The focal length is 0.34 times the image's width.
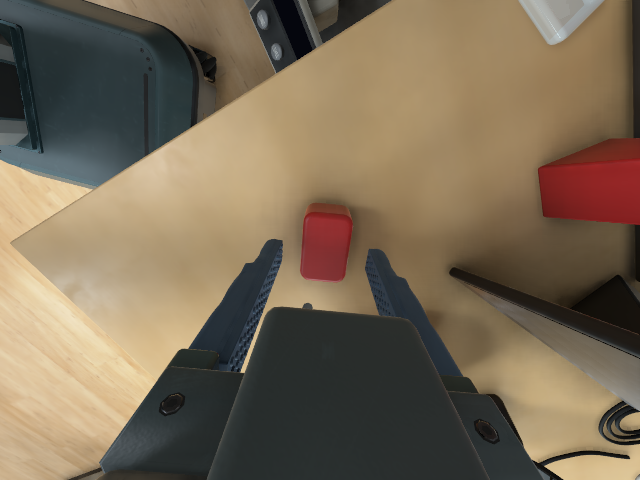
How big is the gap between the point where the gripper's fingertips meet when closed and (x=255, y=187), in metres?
0.08

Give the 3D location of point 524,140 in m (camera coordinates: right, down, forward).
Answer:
(0.149, -0.073, 0.173)

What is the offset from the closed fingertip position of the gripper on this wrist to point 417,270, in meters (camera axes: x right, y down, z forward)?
(0.086, 0.017, 0.048)

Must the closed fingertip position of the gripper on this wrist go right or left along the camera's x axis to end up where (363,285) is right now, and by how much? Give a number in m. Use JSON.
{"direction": "right", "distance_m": 0.038}

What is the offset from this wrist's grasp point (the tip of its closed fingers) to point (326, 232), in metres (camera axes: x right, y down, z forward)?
(0.001, -0.016, -0.001)

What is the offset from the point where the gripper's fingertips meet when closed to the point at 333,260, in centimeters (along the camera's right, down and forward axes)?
(0.7, 0.5, 0.8)

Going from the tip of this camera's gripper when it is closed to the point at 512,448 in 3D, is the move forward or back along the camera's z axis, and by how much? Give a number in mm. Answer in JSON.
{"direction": "back", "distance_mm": 120}

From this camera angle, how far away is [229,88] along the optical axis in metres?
0.80

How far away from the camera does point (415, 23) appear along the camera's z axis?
0.15 meters

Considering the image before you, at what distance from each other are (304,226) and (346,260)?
0.134 feet

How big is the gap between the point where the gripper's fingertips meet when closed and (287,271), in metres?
0.06

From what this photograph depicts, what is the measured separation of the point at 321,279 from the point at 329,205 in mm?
58

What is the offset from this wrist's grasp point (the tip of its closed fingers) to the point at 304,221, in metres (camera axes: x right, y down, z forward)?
(-0.014, -0.023, -0.002)

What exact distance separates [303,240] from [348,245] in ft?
0.11

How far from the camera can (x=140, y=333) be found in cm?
25.3

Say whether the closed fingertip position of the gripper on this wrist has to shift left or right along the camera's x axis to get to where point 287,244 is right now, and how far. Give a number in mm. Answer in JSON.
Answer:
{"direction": "left", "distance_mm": 32}

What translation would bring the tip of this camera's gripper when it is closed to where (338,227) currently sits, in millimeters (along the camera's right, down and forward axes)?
(10, -19, -2)

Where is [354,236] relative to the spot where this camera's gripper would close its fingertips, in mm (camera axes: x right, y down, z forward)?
(27, -13, 37)

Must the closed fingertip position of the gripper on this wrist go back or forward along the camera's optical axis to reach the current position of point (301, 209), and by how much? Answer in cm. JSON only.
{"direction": "forward", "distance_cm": 2.8}

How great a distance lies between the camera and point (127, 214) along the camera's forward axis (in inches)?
7.96
